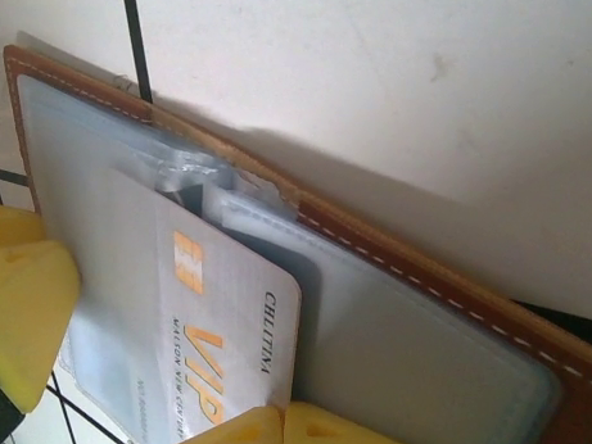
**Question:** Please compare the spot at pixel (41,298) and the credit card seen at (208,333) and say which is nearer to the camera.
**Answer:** credit card seen at (208,333)

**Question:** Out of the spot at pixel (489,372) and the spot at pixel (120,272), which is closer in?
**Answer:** spot at pixel (489,372)

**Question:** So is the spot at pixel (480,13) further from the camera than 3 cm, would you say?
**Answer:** yes

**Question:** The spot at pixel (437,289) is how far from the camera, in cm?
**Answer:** 7.1

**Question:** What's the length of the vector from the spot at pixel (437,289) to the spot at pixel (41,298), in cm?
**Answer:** 9.6

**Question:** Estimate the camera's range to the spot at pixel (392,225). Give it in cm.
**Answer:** 7.9

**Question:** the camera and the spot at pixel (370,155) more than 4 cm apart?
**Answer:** yes

